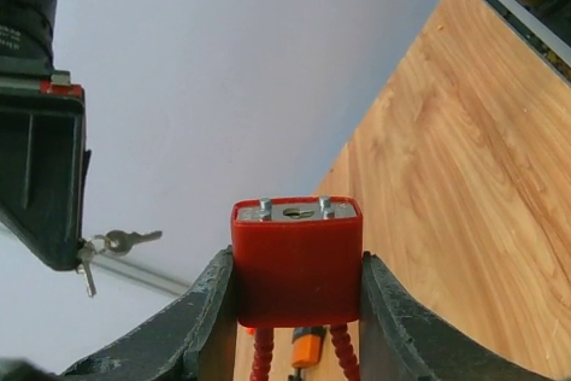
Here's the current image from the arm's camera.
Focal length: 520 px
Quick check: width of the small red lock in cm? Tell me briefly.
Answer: About 3.2 cm, judging by the image.
